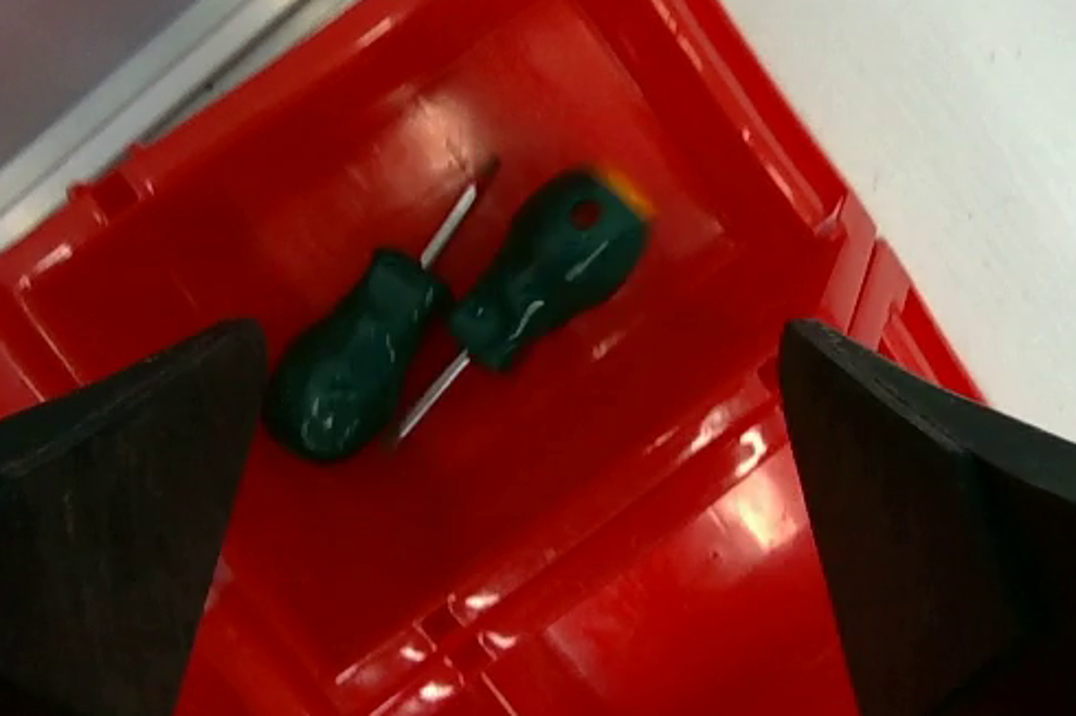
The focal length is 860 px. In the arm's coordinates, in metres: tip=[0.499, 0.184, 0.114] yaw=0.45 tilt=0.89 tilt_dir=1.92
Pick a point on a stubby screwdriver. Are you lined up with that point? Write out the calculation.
Stubby screwdriver: at (578, 236)
Spot straight below the gripper: (496, 308)
Gap right in the picture: about 0.020 m
Gap up in the picture: about 0.018 m
Picture right, in the arm's axes = (cos(yaw), sin(yaw)) = (cos(0.45), sin(0.45)) = (0.900, 0.435)
Picture up, in the arm's axes = (-sin(yaw), cos(yaw)) = (-0.435, 0.900)
Move = gap right * picture right + gap up * picture up = 0.020 * (0.900, 0.435) + 0.018 * (-0.435, 0.900) = (0.010, 0.025) m
Target = tip + move = (0.499, 0.184) + (0.010, 0.025) = (0.509, 0.209) m
Length of the move = sqrt(0.010^2 + 0.025^2) = 0.027 m
Lined up (within 0.02 m)? 0.027 >= 0.02, so no
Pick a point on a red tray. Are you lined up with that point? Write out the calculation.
Red tray: at (574, 572)
Spot straight below the gripper: (496, 308)
Gap right in the picture: about 0.014 m
Gap up in the picture: about -0.052 m
Picture right, in the arm's axes = (cos(yaw), sin(yaw)) = (cos(0.45), sin(0.45)) = (0.900, 0.435)
Picture up, in the arm's axes = (-sin(yaw), cos(yaw)) = (-0.435, 0.900)
Move = gap right * picture right + gap up * picture up = 0.014 * (0.900, 0.435) + (-0.052) * (-0.435, 0.900) = (0.035, -0.041) m
Target = tip + move = (0.499, 0.184) + (0.035, -0.041) = (0.534, 0.143) m
Length of the move = sqrt(0.035^2 + (-0.041)^2) = 0.054 m
Lined up (within 0.02 m)? 0.054 >= 0.02, so no
